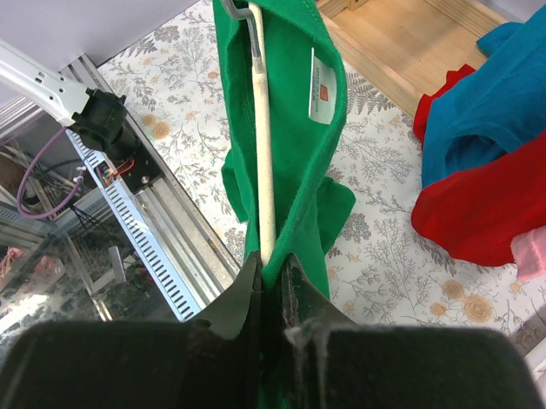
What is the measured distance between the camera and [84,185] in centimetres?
68.5

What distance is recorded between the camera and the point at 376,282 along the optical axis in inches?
21.02

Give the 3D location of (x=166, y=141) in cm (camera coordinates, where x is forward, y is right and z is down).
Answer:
(68.3, -21.3, -12.7)

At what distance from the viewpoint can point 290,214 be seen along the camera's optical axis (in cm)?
13.4

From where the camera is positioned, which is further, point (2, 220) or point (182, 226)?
point (2, 220)

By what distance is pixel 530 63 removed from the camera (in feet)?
0.868

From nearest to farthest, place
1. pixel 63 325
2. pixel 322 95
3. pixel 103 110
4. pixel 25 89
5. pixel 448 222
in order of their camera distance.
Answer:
pixel 63 325 < pixel 322 95 < pixel 448 222 < pixel 25 89 < pixel 103 110

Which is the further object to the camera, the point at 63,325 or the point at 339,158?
the point at 339,158

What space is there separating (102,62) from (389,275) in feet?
2.659

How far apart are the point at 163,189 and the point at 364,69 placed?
1.474 ft

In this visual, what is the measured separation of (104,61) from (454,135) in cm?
81.6

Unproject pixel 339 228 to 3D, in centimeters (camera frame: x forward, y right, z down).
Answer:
(55.3, 10.8, 4.0)

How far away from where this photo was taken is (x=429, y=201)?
42.9cm

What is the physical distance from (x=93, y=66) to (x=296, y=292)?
879 millimetres

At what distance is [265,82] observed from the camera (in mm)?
153

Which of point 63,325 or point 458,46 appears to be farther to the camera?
point 458,46

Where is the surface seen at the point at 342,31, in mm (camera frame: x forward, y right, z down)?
(653, 133, -332)

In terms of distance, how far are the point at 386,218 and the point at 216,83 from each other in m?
0.440

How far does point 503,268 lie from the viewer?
514 millimetres

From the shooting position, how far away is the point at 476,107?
316mm

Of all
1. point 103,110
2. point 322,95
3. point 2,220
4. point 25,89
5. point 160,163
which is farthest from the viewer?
point 2,220

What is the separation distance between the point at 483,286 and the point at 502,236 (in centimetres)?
21.2

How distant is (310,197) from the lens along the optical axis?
5.70 inches
